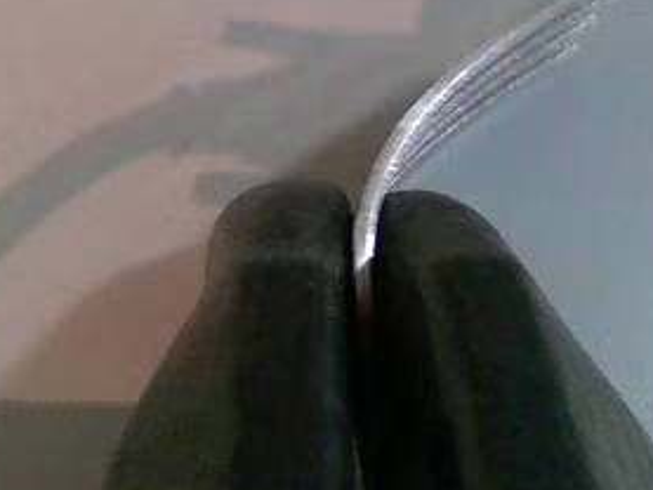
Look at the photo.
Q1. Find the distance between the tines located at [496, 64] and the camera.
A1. It's 12.4 cm away.

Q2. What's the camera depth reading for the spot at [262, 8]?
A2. 12.9 cm.

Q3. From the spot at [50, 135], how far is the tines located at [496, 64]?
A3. I'd say 5.8 cm.

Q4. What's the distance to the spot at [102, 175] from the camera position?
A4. I'd say 12.1 cm.

